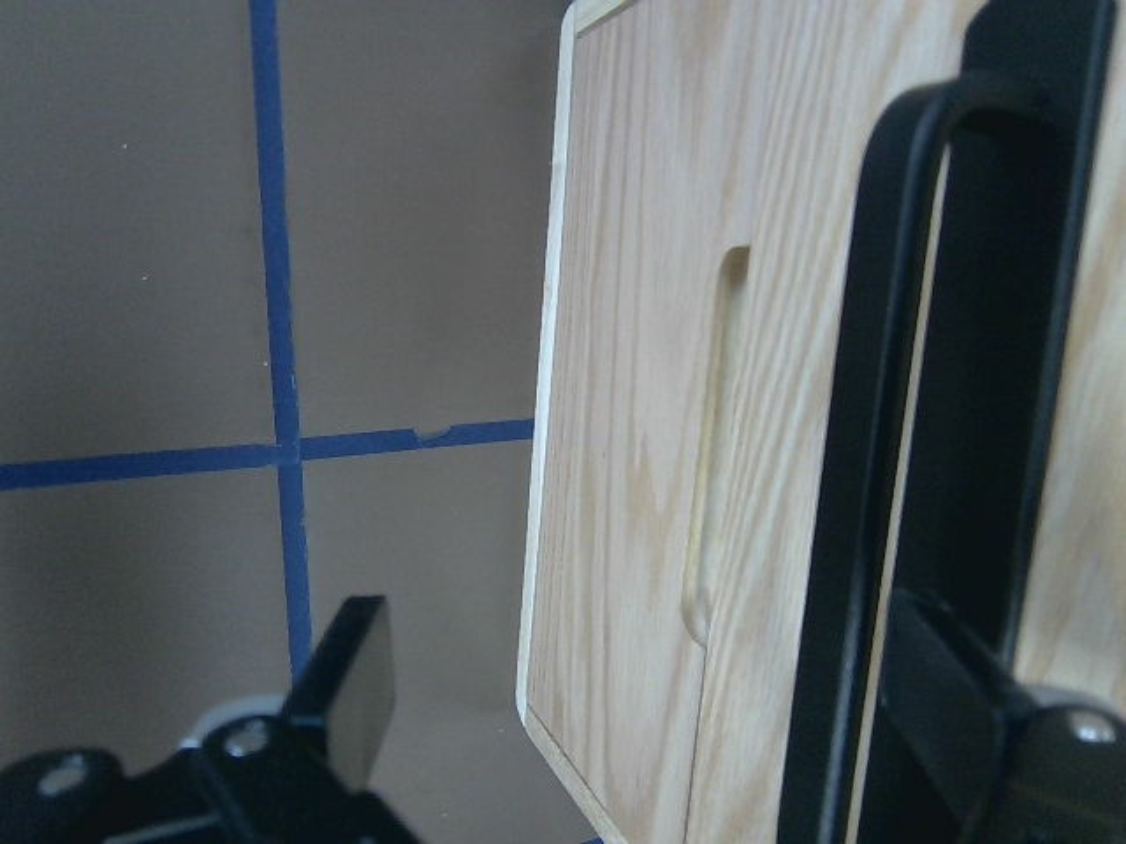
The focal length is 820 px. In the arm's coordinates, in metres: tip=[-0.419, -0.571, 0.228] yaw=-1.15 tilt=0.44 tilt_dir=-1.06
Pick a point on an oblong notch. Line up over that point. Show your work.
Oblong notch: pixel (713, 442)
Where the gripper would land: (395, 430)
Offset right in the image ≈ 0.067 m
Offset up in the image ≈ 0.015 m
Image right, in the arm's axes = (cos(yaw), sin(yaw)) = (cos(-1.15), sin(-1.15)) = (0.408, -0.913)
Image up, in the arm's axes = (-sin(yaw), cos(yaw)) = (0.913, 0.408)
Move = offset right * image right + offset up * image up = 0.067 * (0.408, -0.913) + 0.015 * (0.913, 0.408) = (0.041, -0.055) m
Target = tip + move = (-0.419, -0.571) + (0.041, -0.055) = (-0.378, -0.626) m
Length of the move = sqrt(0.041^2 + (-0.055)^2) = 0.069 m
Lined up already (within 0.02 m)? 0.069 >= 0.02, so no
